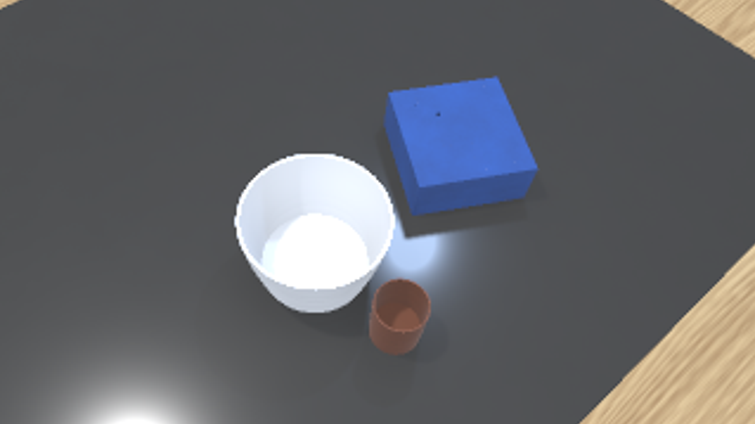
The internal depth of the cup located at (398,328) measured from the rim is 5 cm.
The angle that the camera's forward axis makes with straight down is 32°.
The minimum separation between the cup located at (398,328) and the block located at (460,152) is 11 cm.
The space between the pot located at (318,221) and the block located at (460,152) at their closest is 5 cm.
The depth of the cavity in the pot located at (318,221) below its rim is 9 cm.
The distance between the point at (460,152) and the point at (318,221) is 17 cm.
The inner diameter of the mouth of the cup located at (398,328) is 5 cm.
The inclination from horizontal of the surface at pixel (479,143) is 0°.
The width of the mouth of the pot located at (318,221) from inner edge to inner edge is 14 cm.
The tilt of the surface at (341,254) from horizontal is 0°.
